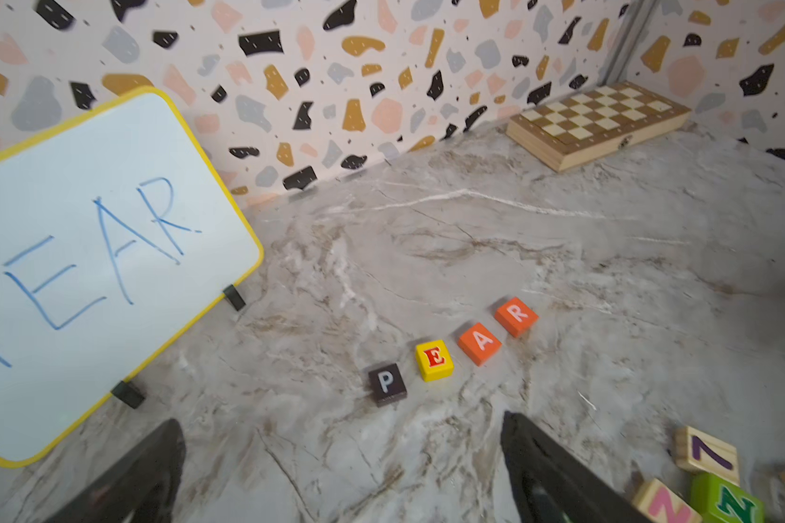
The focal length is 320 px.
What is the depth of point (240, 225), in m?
0.384
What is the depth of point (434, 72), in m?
0.517
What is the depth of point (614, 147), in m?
0.491
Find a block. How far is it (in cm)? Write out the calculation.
Pixel: (702, 452)
Opposite edges: (703, 471), (714, 437)
Apparent size = sqrt((714 - 703)**2 + (471 - 437)**2) = 36 px
Real size ~ 2.8 cm
Depth = focal length * real size / apparent size = 320 * 2.8 / 36 = 24.9 cm
